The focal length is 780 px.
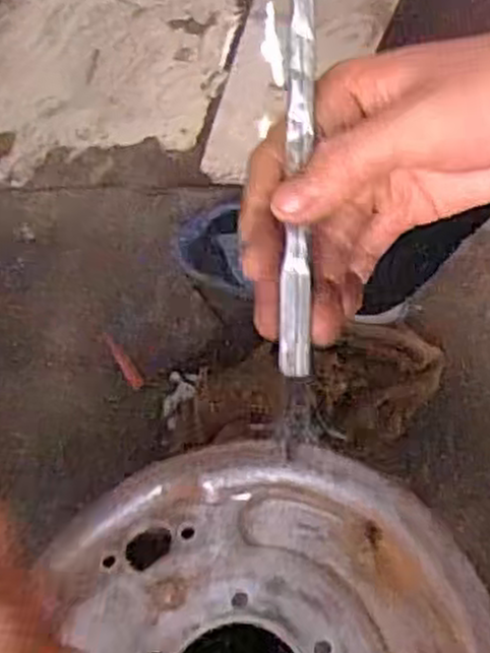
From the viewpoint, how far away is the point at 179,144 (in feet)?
3.286

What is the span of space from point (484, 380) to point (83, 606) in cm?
39.8

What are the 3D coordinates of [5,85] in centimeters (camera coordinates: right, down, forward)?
(-32.8, -33.6, 109.7)

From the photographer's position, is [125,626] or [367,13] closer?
[125,626]

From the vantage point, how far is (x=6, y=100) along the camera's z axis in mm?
1086

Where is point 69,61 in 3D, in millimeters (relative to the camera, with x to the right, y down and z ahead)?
(-249, -381, 1118)

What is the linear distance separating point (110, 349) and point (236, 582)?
15.04 inches

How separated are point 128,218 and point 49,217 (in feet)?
0.329

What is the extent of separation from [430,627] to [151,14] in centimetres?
98.1

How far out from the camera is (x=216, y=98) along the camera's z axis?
40.45 inches

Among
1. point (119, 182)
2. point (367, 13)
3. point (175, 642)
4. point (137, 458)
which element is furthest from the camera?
point (367, 13)

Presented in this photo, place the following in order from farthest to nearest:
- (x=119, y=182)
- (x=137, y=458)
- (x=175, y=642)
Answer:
1. (x=119, y=182)
2. (x=137, y=458)
3. (x=175, y=642)

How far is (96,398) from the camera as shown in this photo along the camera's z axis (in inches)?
32.19

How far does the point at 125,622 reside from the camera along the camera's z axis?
0.521 metres

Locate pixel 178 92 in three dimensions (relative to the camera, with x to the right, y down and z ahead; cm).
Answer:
(-9.0, -32.0, 105.3)

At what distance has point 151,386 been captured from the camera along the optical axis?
80.4cm

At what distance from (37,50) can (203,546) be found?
2.837ft

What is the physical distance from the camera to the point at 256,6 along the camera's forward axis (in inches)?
44.28

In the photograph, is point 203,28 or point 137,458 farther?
point 203,28

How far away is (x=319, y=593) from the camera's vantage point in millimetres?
488

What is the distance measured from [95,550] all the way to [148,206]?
478 millimetres

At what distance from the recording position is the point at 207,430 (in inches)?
29.85
